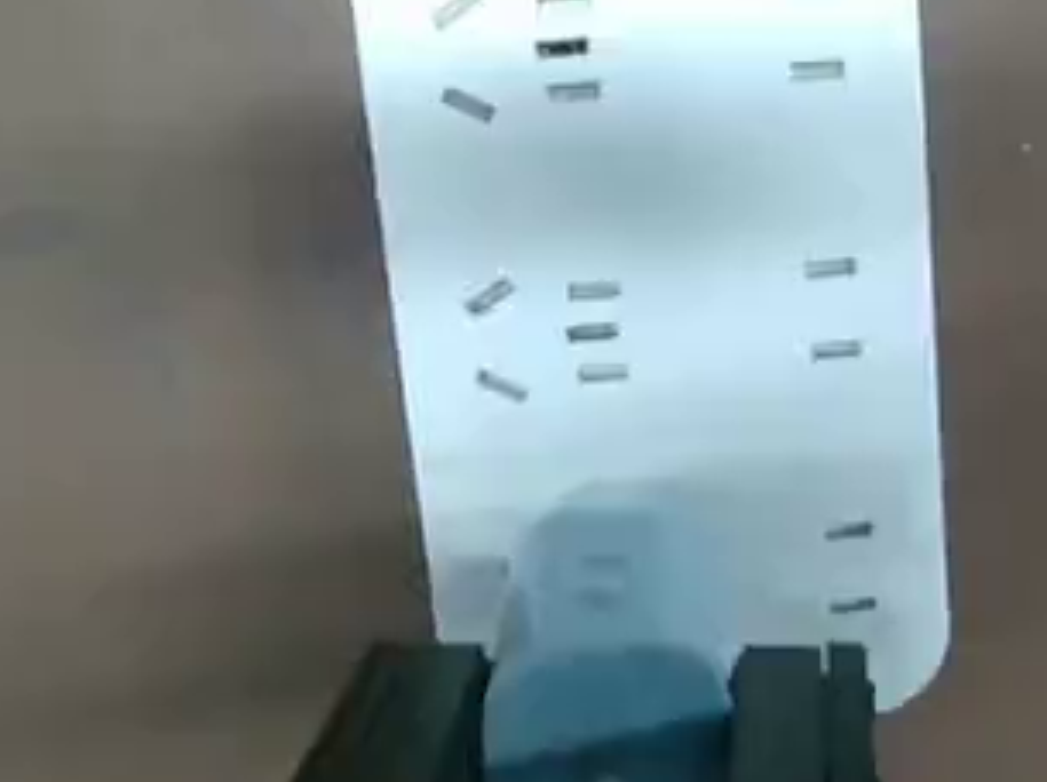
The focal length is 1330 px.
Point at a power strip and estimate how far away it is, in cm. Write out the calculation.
Pixel: (653, 73)
Endpoints: (364, 95), (916, 64)
Size in the image = √((916 - 364)² + (95 - 64)²) = 553 px
True size ≈ 8.0 cm
Distance from the camera = focal length × true size / size in the image = 1330 × 8.0 / 553 = 19.2 cm
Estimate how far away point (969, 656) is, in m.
0.236
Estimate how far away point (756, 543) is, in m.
0.205
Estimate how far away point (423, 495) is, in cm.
20.2
